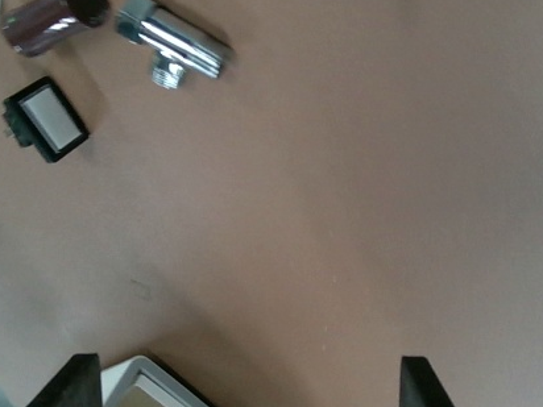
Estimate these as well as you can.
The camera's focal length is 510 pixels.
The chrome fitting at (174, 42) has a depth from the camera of 26.1 cm.
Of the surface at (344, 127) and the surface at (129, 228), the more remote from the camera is the surface at (129, 228).
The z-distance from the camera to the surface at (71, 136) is 35.1 cm.
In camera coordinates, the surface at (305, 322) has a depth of 40.0 cm.
